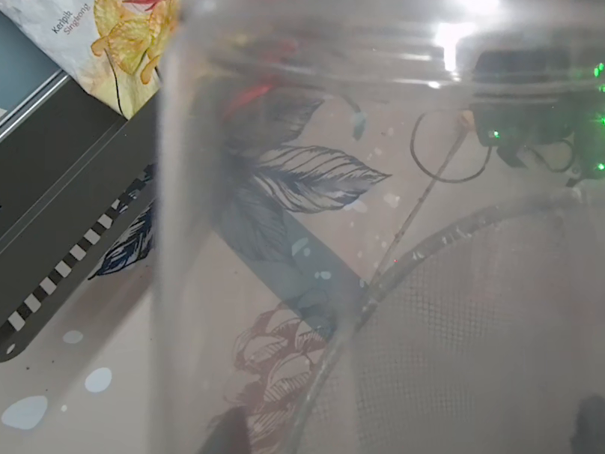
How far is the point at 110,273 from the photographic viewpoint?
58.4 cm

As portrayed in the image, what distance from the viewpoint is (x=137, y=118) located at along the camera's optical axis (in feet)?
1.31

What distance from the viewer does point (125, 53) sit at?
455 millimetres

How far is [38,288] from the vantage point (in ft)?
1.33

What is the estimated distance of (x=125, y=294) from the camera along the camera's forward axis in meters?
0.59

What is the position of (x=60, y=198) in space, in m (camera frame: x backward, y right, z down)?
(-0.385, -0.161, -0.022)

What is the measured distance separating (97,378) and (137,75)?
1.005 feet

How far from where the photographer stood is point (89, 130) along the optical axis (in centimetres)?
50.3

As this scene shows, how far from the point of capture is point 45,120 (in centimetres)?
47.9

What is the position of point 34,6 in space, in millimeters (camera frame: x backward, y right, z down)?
(-449, -219, -175)

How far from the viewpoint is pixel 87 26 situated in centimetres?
45.2

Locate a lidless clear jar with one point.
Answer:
(432, 93)
